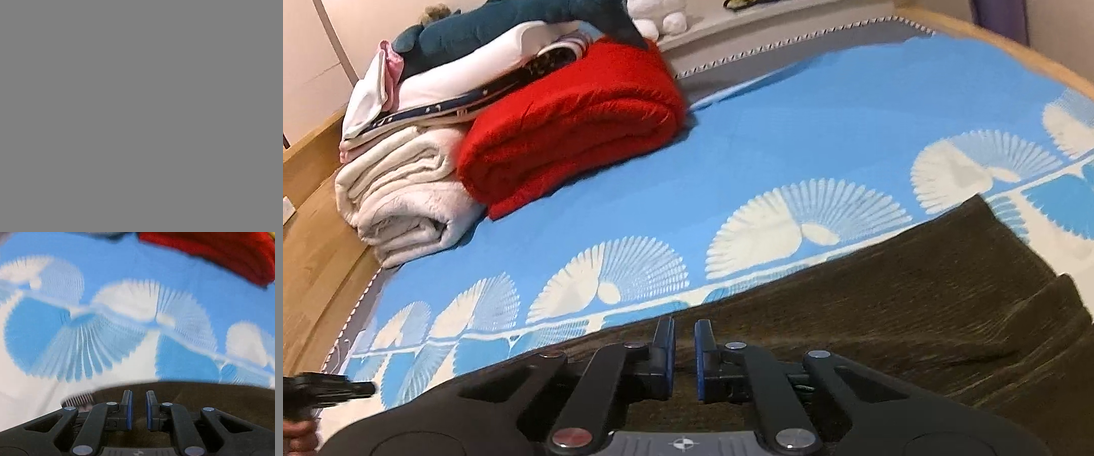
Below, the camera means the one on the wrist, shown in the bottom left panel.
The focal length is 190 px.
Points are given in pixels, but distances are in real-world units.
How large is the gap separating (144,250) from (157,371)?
0.43 meters

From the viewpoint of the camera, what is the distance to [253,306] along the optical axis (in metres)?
0.52

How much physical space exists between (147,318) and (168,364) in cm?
10.2

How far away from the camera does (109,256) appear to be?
0.49m

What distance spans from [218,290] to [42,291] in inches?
18.34

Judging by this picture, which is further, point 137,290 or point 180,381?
point 137,290

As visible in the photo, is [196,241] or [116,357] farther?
[196,241]

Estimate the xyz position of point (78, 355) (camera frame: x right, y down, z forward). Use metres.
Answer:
(-0.091, 0.017, 0.286)

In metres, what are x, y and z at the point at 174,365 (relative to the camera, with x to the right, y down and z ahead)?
(0.063, 0.035, 0.316)

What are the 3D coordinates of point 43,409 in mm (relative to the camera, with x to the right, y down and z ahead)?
(-126, 86, 223)

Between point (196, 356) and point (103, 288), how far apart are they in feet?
0.78

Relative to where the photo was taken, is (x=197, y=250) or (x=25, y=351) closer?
(x=25, y=351)

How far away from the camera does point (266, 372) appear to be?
14.18 inches

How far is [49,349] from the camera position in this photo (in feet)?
0.93

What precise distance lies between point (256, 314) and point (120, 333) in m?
0.43

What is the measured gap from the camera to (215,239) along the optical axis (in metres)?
0.53

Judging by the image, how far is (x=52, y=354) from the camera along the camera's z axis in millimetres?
277

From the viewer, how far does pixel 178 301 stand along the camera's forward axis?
425mm

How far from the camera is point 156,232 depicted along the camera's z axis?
572 millimetres

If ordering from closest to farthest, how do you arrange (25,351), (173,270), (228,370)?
(25,351)
(228,370)
(173,270)

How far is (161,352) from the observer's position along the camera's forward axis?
326mm

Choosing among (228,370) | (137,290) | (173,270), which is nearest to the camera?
(228,370)

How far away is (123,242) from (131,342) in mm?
409
